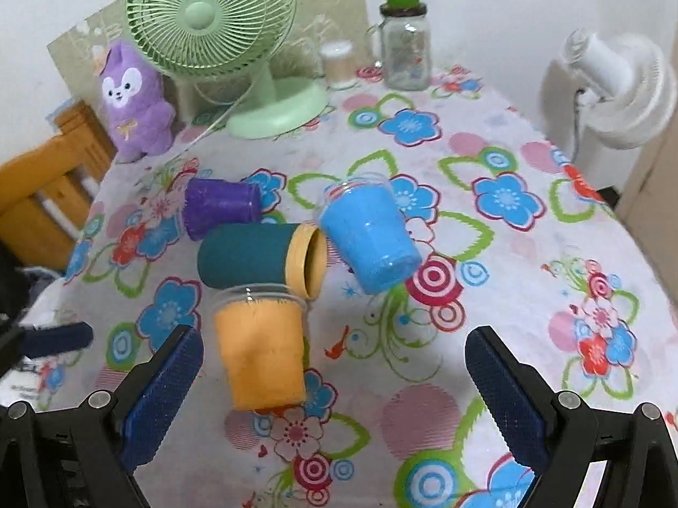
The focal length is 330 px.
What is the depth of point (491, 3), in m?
0.504
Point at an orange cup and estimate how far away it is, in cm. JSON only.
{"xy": [262, 353], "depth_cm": 20.9}
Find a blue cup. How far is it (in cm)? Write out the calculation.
Position in the image: (369, 236)
Edges: (339, 254), (403, 216)
Apparent size = √((403 − 339)² + (254 − 216)²) = 74 px
Physical size ≈ 6.1 cm
Distance = focal length × physical size / apparent size = 330 × 6.1 / 74 = 27.2 cm
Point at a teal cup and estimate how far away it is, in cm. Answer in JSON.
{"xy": [250, 256], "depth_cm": 26.8}
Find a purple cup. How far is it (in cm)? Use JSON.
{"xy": [220, 208], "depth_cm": 31.7}
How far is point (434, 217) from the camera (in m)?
0.325
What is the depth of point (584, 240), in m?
0.269
